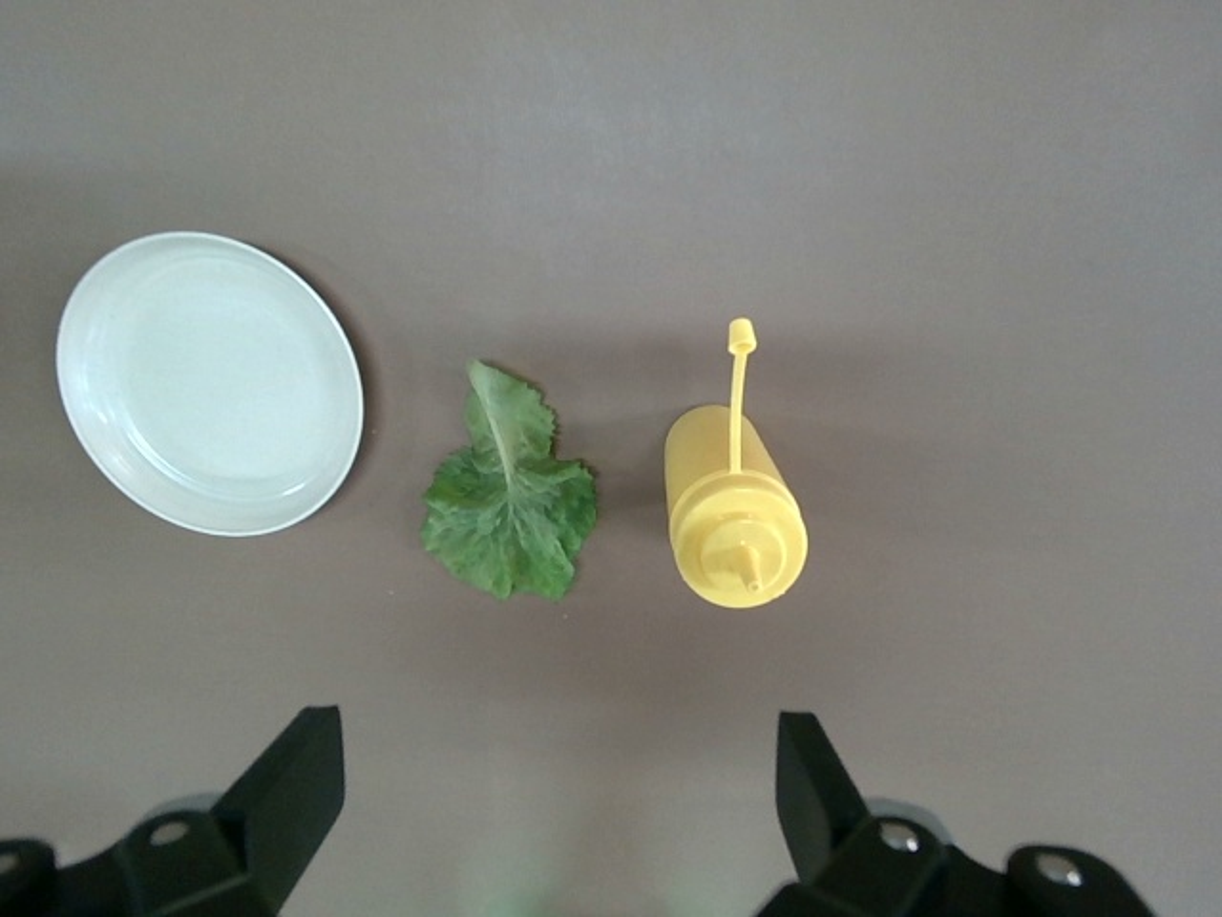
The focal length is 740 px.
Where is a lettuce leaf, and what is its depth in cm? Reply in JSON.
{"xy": [506, 501], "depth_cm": 49.3}
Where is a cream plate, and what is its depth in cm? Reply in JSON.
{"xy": [207, 379], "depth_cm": 49.0}
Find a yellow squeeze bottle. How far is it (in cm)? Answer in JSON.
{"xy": [736, 505], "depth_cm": 33.5}
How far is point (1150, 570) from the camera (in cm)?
51.2
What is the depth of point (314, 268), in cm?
47.0
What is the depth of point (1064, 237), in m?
0.449
